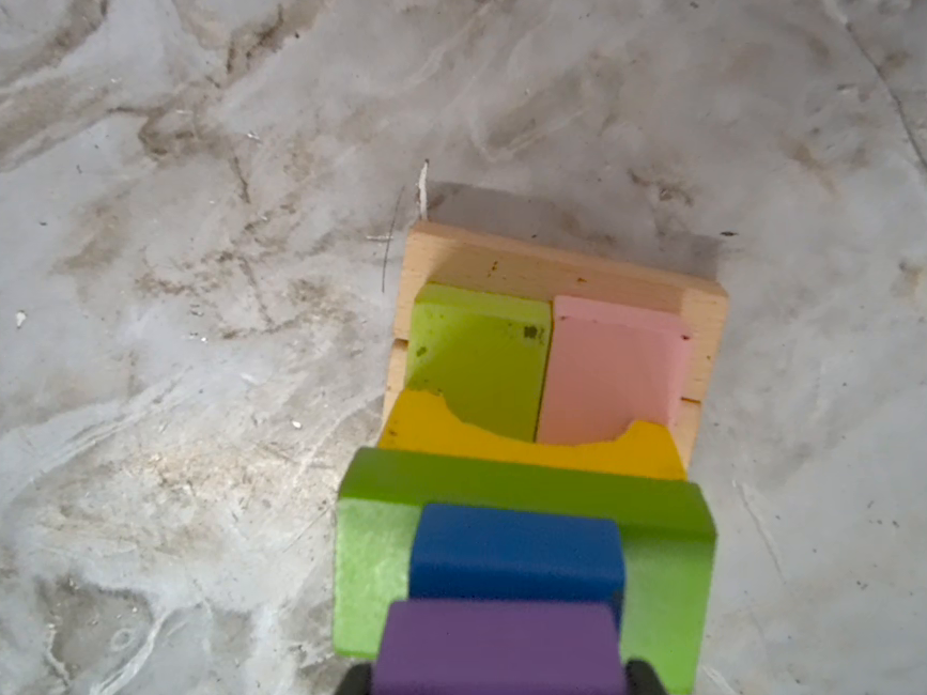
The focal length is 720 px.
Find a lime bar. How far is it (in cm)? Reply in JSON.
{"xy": [479, 368], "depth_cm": 15.3}
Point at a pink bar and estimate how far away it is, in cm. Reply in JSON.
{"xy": [607, 373], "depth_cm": 15.2}
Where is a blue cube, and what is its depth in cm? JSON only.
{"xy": [516, 555], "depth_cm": 10.1}
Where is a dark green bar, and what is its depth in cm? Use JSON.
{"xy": [377, 566], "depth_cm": 11.4}
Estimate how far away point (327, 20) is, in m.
0.167
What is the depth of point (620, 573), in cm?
9.9
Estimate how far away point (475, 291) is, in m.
0.158
